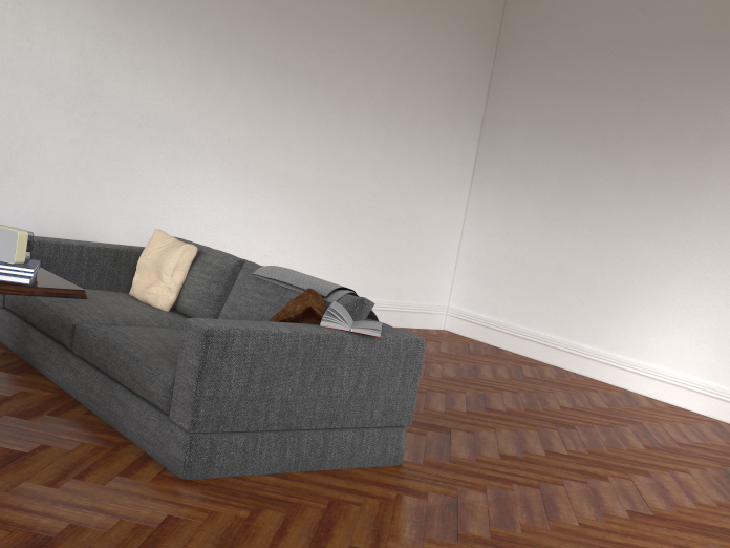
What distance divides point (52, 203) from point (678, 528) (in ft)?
15.7

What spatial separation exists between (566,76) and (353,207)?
2.29 meters

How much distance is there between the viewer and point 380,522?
372cm

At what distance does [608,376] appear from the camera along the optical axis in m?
8.09

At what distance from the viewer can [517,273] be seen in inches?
353

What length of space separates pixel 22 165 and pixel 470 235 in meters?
4.57

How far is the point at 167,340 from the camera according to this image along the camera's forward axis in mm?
4571

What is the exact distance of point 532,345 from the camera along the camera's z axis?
28.7 feet

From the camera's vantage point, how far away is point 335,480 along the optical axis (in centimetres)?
414

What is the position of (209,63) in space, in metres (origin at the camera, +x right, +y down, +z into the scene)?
(-1.25, -1.69, 7.42)

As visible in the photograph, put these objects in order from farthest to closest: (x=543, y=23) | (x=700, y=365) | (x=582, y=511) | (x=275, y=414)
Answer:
(x=543, y=23) > (x=700, y=365) > (x=582, y=511) > (x=275, y=414)

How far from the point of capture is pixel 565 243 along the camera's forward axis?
856 centimetres

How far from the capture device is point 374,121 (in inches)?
338

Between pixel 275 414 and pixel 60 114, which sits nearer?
pixel 275 414

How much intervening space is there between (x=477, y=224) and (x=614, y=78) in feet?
6.35

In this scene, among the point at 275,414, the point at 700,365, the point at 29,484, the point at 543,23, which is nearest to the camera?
the point at 29,484

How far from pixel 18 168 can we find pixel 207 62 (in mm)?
1750

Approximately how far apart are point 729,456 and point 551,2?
4684 mm

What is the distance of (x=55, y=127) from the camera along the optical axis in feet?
22.1

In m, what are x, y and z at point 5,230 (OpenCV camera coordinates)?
(-1.33, -0.16, 3.38)

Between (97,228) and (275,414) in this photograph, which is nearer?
(275,414)

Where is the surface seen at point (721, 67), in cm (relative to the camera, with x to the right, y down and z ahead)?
(279, -162, 756)

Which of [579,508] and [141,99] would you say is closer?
[579,508]
